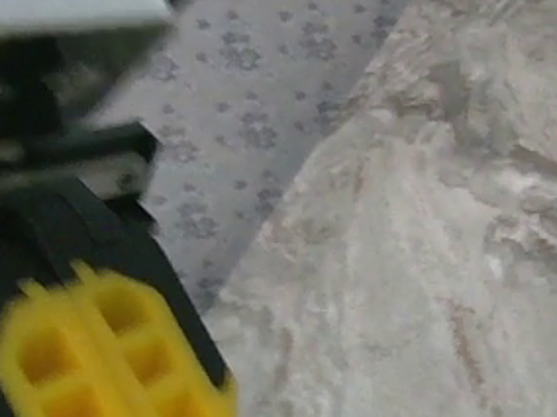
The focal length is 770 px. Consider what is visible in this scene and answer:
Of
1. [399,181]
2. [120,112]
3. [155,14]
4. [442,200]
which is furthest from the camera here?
[120,112]

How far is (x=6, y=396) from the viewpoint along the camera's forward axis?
0.137 m

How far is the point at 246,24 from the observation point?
78.9 centimetres

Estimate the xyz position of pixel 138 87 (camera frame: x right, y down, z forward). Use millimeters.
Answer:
(-135, -120, 772)

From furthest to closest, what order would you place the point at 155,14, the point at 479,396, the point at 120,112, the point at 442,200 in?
the point at 120,112 → the point at 442,200 → the point at 479,396 → the point at 155,14

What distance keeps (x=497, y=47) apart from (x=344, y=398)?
0.973 ft

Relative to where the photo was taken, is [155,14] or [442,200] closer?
[155,14]

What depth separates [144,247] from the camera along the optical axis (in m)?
0.164

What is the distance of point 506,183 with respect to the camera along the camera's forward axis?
506mm

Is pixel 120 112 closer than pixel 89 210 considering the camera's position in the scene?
No

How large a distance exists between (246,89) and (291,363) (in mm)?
319

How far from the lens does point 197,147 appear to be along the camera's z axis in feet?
2.656

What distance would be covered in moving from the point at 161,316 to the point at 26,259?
0.028 m

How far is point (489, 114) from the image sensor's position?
559mm

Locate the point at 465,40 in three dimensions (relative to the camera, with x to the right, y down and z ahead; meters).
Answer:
(0.161, -0.145, 0.638)

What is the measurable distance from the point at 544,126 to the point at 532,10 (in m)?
0.127

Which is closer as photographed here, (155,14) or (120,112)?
(155,14)

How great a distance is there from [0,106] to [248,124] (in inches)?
27.36

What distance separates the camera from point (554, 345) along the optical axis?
40.8 cm

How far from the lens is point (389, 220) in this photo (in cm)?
59.8

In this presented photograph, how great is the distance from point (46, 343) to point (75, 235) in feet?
0.075

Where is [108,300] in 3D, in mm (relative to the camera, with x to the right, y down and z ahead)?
(-32, 18, 156)

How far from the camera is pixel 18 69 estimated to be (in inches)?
4.68
